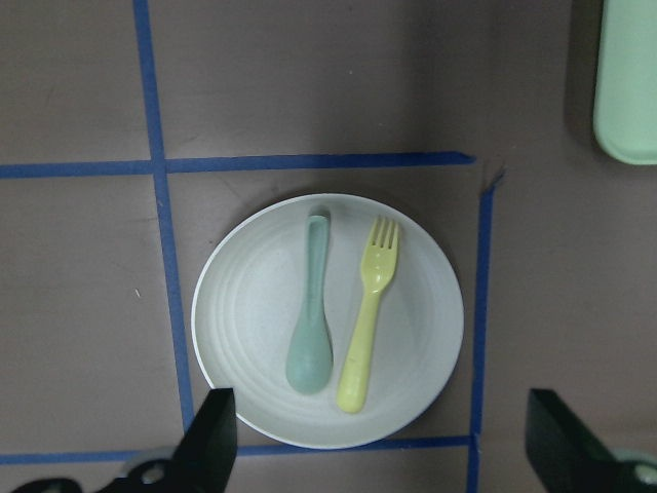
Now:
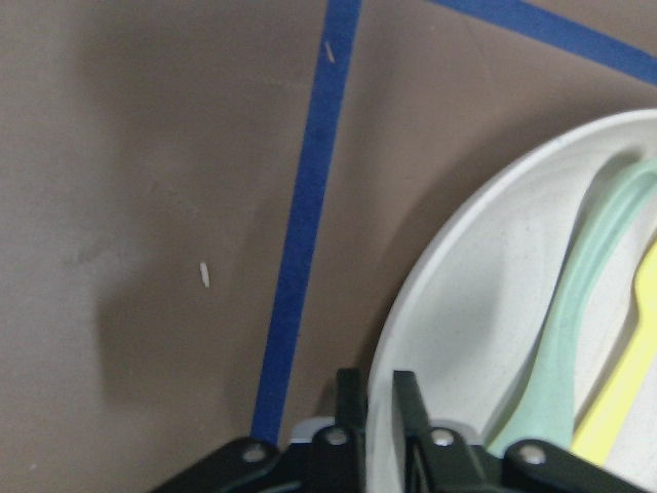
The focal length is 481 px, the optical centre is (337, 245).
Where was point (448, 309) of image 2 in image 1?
[248, 288]
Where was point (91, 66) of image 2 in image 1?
[80, 216]
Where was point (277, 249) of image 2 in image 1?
[165, 270]
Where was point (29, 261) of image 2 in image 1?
[77, 285]
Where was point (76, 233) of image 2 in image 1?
[89, 274]
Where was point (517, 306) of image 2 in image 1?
[287, 283]
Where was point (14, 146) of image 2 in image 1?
[64, 247]
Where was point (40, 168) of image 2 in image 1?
[73, 253]
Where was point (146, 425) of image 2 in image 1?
[132, 345]
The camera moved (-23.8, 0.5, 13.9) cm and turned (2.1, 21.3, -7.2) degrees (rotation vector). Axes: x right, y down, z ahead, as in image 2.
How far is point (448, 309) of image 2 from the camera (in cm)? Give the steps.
Same point in image 1: (248, 288)
Lens distortion: small
Without the rotation = (248, 288) rotated by (-2.1, -21.3, 7.2) degrees = (31, 288)
Shift in x = 31 − 448 = -417 px
Pixels from centre = 31 − 337 = -306 px
Depth = (focal length × move right − pixels from centre × move ahead) / shift = (481 × (-23.8) − (-306) × 13.9) / (-417) = (-11447.8 − (-4253.4)) / (-417) = -7194.4 / (-417) = 17.3 cm
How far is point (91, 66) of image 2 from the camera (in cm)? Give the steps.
Same point in image 1: (80, 216)
Lens distortion: small
Without the rotation = (80, 216) rotated by (-2.1, -21.3, 7.2) degrees = (-215, 170)
Shift in x = -215 − 91 = -306 px
Pixels from centre = -215 − 337 = -552 px
Depth = (focal length × move right − pixels from centre × move ahead) / shift = (481 × (-23.8) − (-552) × 13.9) / (-306) = (-11447.8 − (-7672.8)) / (-306) = -3775 / (-306) = 12.3 cm
